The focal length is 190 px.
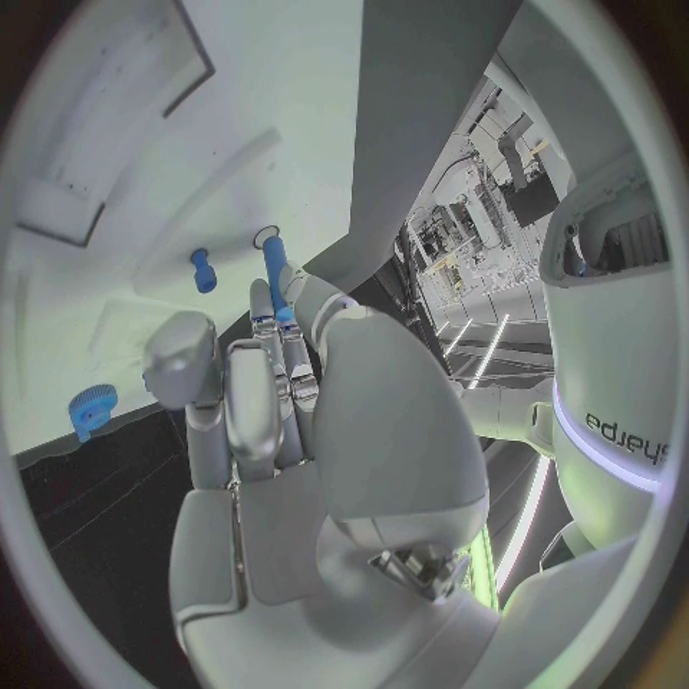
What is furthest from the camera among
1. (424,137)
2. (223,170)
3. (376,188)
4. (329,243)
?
(329,243)

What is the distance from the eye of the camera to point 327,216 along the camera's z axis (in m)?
0.173

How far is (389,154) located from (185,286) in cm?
19.0

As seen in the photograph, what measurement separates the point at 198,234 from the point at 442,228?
12.485 feet

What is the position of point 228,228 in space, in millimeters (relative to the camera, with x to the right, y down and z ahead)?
(-69, -58, 103)

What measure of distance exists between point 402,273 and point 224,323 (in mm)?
664

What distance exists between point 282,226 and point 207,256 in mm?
61

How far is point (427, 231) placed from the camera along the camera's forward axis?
3.069 m

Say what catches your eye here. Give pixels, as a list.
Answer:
- blue peg [274,277]

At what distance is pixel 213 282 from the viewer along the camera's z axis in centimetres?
9.9

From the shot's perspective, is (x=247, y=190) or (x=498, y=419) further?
(x=498, y=419)

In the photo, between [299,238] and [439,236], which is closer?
[299,238]

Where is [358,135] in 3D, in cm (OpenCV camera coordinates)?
(1.4, -11.4, 10.3)

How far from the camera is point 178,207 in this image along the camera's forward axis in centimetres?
6.6

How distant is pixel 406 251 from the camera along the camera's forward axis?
1.993 ft

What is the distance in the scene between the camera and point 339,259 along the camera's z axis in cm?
30.6

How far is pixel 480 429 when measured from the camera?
35.1 cm

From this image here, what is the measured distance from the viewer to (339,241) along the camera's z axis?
0.806 ft
